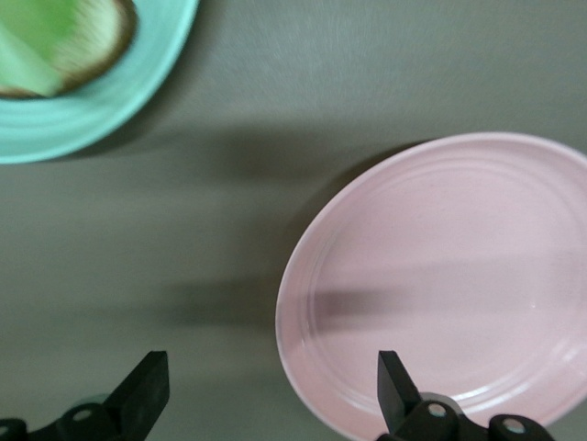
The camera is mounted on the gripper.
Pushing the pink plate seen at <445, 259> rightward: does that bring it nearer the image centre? No.
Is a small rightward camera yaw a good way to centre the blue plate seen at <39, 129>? No.
